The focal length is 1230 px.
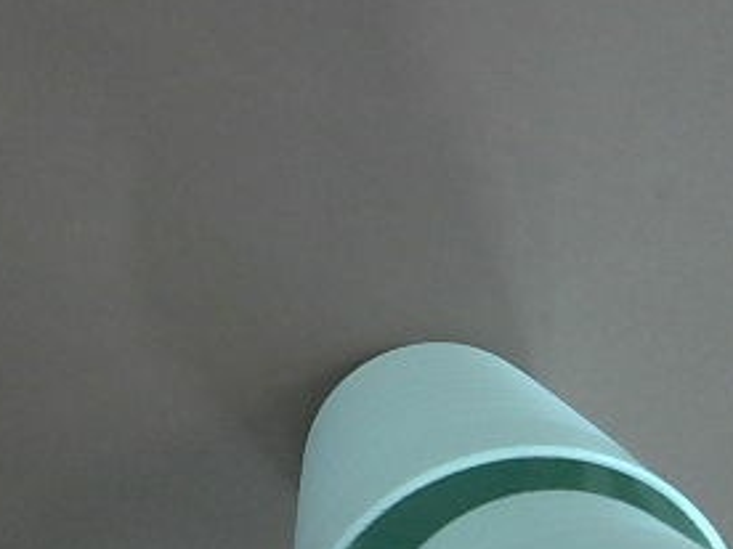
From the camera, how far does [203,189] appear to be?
0.255 m

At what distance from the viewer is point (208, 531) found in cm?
27.5

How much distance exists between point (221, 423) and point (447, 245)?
6.2cm

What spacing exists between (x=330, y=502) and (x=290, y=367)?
0.186 ft

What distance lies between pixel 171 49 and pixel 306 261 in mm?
53

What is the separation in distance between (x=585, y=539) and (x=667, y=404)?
119 mm

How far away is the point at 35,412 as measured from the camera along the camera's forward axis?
10.37 inches

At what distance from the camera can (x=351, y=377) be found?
0.265 m

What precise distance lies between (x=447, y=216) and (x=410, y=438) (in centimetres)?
6.3

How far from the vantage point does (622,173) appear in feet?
0.874

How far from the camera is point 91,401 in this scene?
0.867 feet

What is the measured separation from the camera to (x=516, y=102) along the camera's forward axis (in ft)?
0.850

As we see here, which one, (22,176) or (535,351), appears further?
(535,351)

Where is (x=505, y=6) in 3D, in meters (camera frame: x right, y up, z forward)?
(0.029, 0.055, 0.253)

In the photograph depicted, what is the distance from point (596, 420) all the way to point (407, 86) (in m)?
0.087

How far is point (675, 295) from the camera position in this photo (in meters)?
0.275

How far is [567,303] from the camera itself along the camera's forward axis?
273mm

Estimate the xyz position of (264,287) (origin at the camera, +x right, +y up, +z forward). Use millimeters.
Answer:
(-22, -3, 263)

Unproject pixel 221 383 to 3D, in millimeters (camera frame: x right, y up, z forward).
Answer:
(-31, -23, 267)
